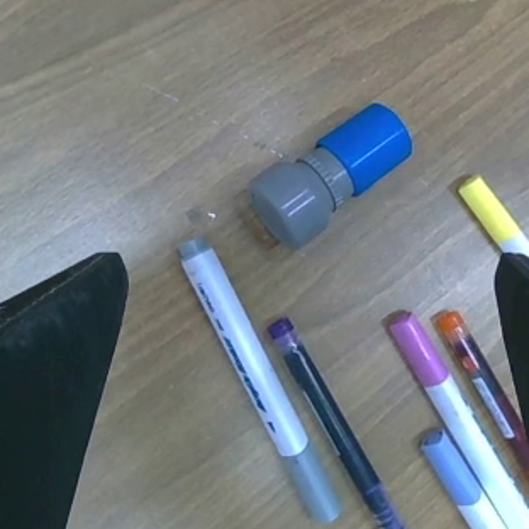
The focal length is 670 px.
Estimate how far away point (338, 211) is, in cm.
28.1
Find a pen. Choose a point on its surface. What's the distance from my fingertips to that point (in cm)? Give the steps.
Where the fingertips would meet: at (308, 270), depth ≈ 14.9 cm
Pen: at (221, 304), depth ≈ 25.5 cm
Forward = object depth − fingertip depth = 25.5 − 14.9 = 10.6 cm
Right of the fingertips ≈ -3.8 cm
Down from the fingertips ≈ 2.7 cm
Total distance = √(forward² + right² + down²) = √(10.6² + (-3.8)² + 2.7²) = 11.6 cm
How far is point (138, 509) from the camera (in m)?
0.248
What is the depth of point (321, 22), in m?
0.289
